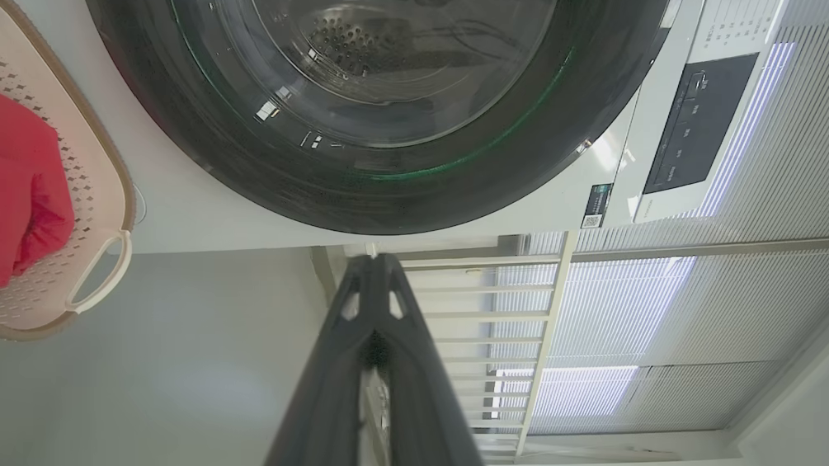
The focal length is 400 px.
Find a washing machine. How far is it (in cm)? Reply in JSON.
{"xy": [433, 75], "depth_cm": 39.8}
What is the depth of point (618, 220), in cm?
48.3
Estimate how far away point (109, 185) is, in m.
0.449
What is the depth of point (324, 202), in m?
0.425
